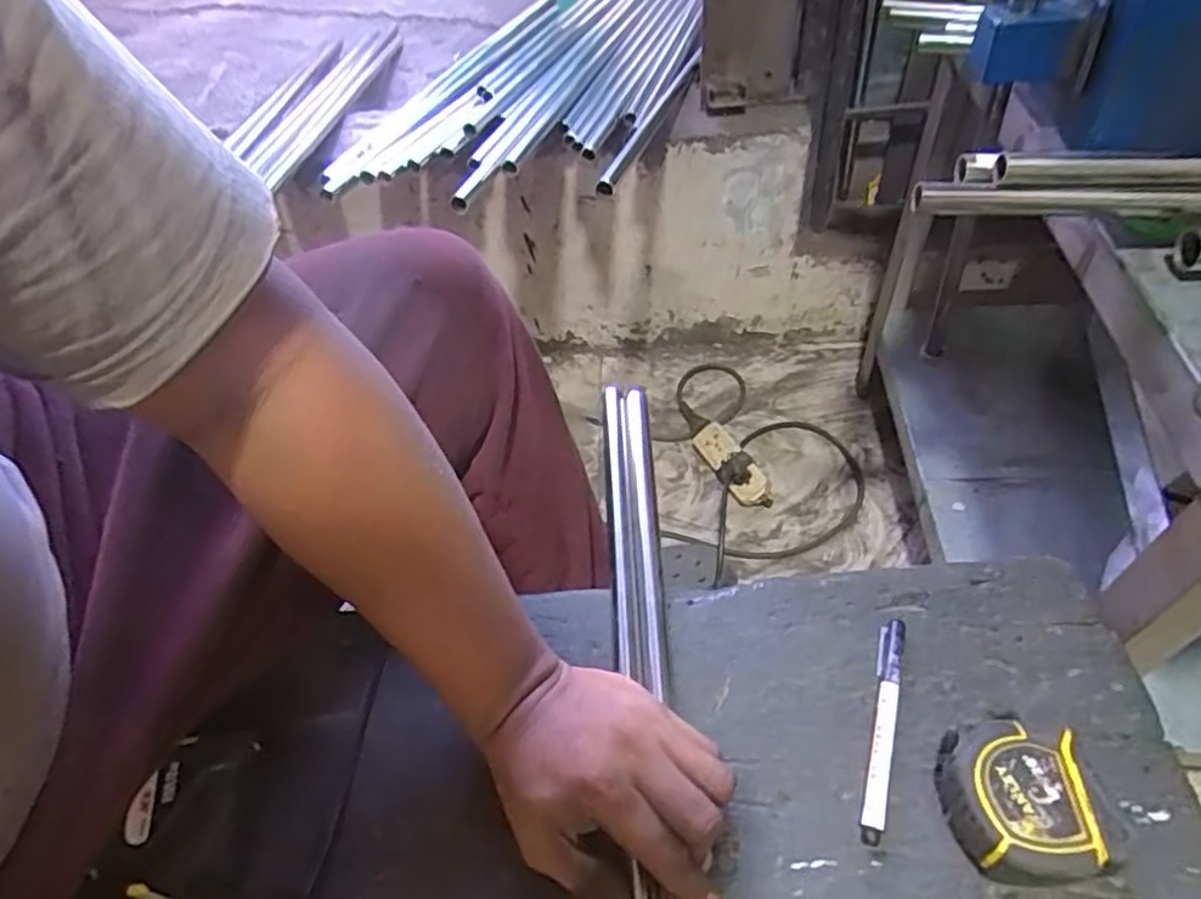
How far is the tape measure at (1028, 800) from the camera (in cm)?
39.0
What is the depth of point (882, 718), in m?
0.423
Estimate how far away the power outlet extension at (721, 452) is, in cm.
103.2
